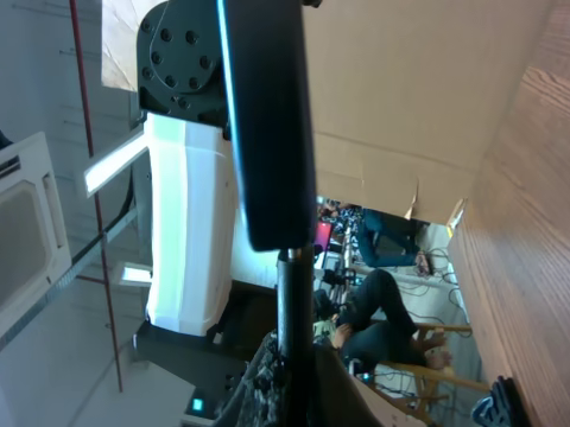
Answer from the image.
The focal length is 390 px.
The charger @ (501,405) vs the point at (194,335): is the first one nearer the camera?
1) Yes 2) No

2

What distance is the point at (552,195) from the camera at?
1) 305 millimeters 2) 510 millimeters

2

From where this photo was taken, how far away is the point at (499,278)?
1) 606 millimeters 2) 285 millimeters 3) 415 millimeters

1

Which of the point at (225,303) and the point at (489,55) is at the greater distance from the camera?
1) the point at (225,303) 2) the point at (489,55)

2

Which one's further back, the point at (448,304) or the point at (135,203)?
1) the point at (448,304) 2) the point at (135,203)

2

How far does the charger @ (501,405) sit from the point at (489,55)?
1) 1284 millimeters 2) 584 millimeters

2

